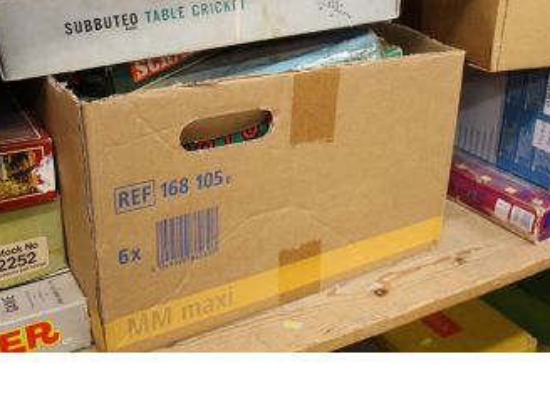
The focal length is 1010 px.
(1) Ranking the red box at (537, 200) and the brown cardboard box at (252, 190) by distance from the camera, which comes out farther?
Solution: The red box
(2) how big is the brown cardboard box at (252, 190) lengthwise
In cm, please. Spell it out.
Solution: Thirty-eight centimetres
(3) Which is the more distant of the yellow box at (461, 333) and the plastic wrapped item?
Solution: The yellow box
